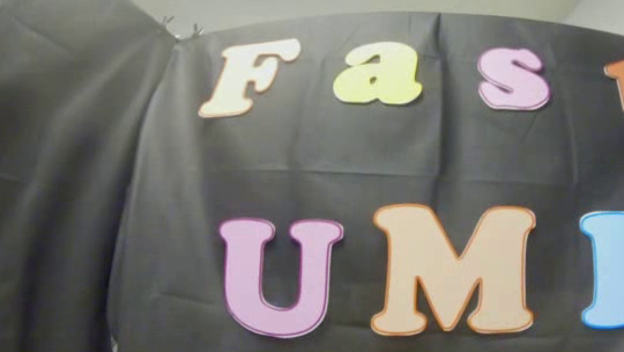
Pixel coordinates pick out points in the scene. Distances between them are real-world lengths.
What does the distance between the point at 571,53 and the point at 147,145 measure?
4.133 ft

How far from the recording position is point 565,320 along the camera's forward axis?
58.6 centimetres

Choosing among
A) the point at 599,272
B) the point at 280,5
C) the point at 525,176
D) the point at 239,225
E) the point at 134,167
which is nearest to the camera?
the point at 599,272

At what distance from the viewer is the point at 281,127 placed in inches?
38.54

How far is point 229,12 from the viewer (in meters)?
2.276

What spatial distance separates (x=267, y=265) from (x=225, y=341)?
0.735 feet

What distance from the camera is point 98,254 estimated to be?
91.5cm

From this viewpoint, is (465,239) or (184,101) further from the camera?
(184,101)

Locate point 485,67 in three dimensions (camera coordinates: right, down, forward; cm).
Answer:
(43.7, -34.8, 89.6)

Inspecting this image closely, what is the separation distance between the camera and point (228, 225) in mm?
887

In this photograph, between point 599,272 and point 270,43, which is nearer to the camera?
point 599,272

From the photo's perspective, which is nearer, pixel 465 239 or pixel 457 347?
pixel 457 347

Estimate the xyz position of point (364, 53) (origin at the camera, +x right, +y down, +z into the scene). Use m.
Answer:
(0.133, -0.400, 1.018)

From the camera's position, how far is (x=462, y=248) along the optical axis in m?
0.717

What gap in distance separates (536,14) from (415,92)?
189.9 cm

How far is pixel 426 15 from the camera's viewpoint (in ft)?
3.411

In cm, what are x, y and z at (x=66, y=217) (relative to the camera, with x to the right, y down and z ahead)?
(-67.4, 8.5, 87.1)

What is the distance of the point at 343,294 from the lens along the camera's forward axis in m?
0.744

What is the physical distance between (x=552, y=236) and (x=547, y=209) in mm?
72

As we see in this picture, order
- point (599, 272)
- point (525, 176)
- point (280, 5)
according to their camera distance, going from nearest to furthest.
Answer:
point (599, 272)
point (525, 176)
point (280, 5)

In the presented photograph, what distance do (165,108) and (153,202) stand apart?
35.5 cm

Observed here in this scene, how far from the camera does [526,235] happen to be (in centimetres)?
68.3

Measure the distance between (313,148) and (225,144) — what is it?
25.2 centimetres
